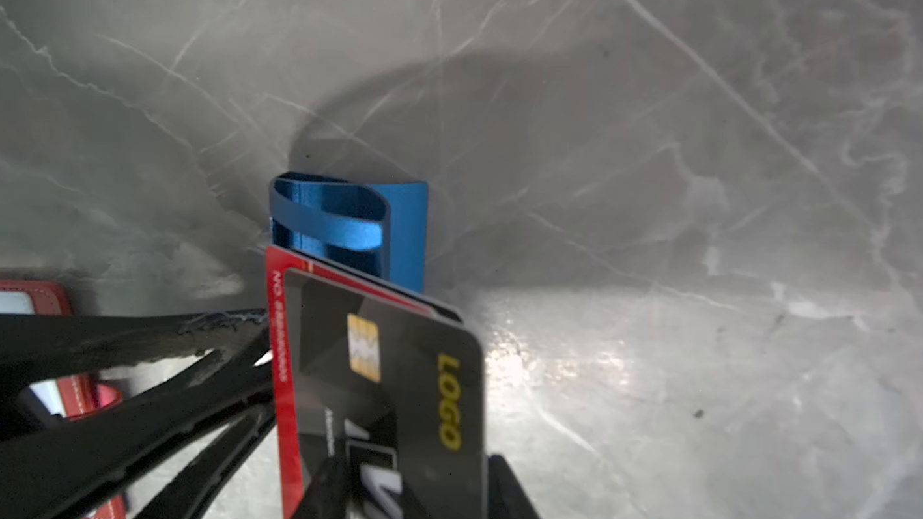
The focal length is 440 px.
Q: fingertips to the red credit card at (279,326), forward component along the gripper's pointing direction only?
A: 2.1 cm
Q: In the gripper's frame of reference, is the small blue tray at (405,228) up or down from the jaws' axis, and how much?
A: Up by 3.1 cm
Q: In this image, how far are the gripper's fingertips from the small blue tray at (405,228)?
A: 6.1 cm
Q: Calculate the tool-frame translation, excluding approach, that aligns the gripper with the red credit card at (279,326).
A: Left by 3.0 cm, up by 2.2 cm
